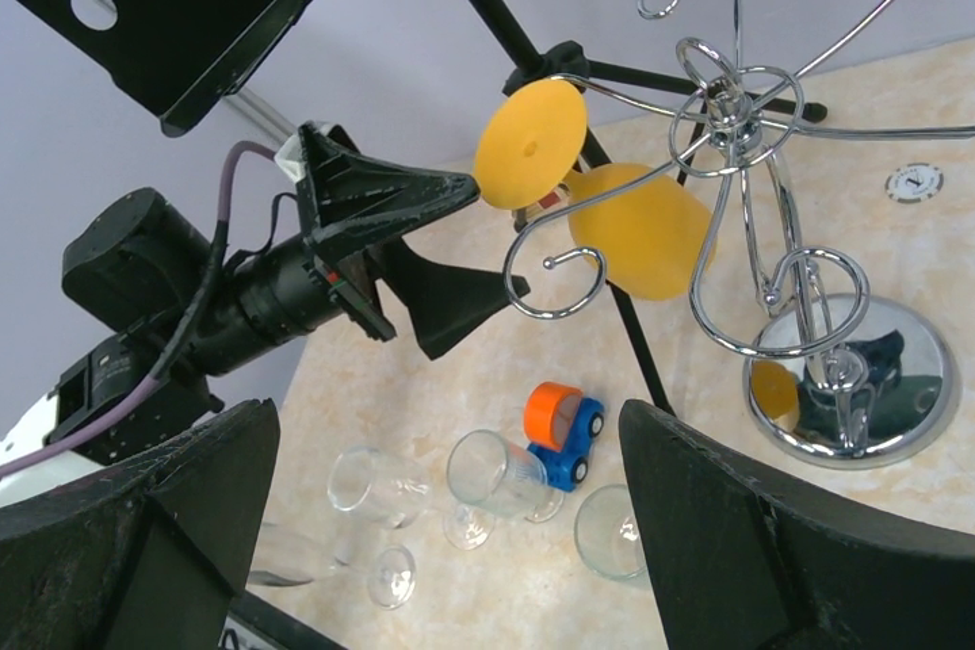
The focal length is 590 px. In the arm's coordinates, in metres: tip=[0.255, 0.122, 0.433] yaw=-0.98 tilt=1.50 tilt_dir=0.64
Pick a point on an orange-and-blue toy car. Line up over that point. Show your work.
Orange-and-blue toy car: at (561, 413)
Spot straight below the gripper: (785, 622)
Error right in the image: about -0.130 m
Error up in the image: about 0.185 m
Image right, in the arm's axes = (cos(yaw), sin(yaw)) = (cos(-0.98), sin(-0.98)) = (0.557, -0.830)
Image up, in the arm's axes = (-sin(yaw), cos(yaw)) = (0.830, 0.557)
Move = error right * image right + error up * image up = -0.130 * (0.557, -0.830) + 0.185 * (0.830, 0.557) = (0.081, 0.211) m
Goal = tip + move = (0.255, 0.122) + (0.081, 0.211) = (0.336, 0.333) m
Distance to move = sqrt(0.081^2 + 0.211^2) = 0.226 m
Already lined up (within 0.02 m)? 0.226 >= 0.02, so no
